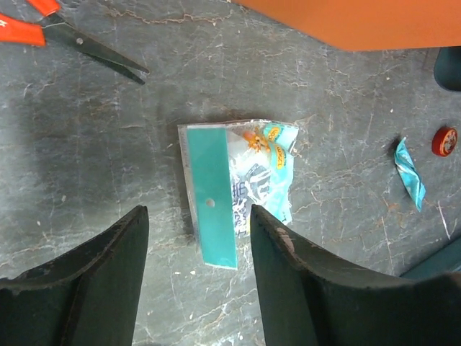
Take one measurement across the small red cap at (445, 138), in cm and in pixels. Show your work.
Physical size ≈ 2.5 cm
Edge pixels: (440, 156), (449, 128)
Size in the image = √((449 − 440)² + (156 − 128)²) = 29 px
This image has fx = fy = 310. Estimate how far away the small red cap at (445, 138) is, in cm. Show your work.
Distance from the camera = focal length × physical size ÷ size in the image = 310 × 2.5 ÷ 29 = 26.7 cm
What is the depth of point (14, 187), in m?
0.135
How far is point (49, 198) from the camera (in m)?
0.143
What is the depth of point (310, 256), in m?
0.086
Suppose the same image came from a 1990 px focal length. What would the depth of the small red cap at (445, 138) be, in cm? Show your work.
Distance from the camera = focal length × physical size ÷ size in the image = 1990 × 2.5 ÷ 29 = 171.6 cm
